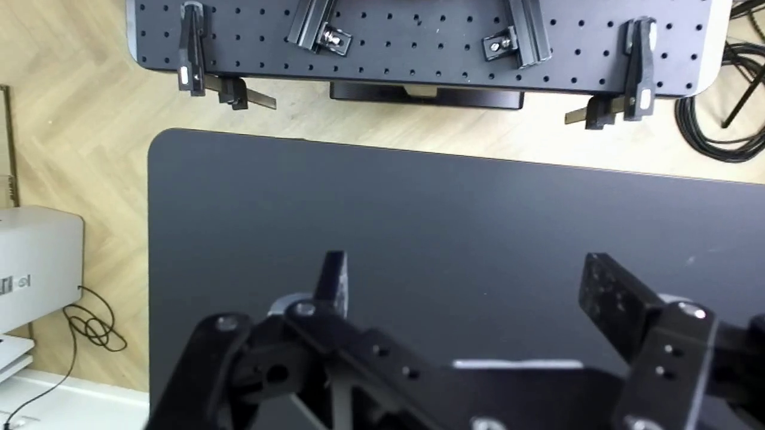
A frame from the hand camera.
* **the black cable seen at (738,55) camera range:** 123 centimetres
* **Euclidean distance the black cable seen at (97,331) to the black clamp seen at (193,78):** 160 centimetres
